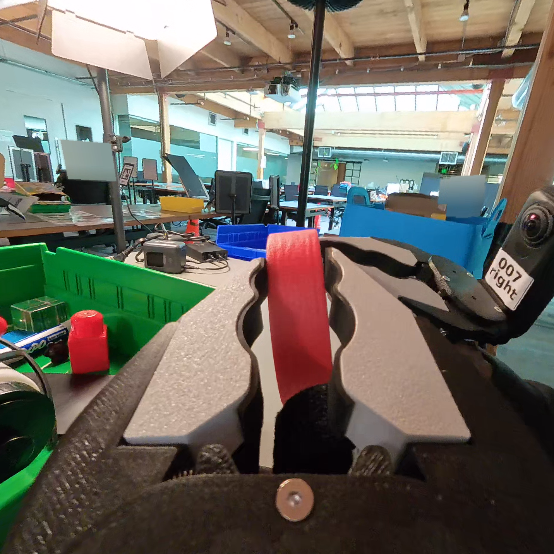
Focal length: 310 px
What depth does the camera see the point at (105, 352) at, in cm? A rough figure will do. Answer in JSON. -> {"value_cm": 32}
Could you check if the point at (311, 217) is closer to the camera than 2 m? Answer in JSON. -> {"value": false}
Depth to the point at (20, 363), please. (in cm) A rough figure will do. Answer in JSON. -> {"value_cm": 33}
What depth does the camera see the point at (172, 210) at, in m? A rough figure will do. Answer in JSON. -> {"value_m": 2.64}
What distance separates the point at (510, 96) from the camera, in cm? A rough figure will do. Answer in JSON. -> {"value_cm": 482}
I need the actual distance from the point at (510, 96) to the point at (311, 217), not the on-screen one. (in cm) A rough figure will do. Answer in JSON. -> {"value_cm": 370}
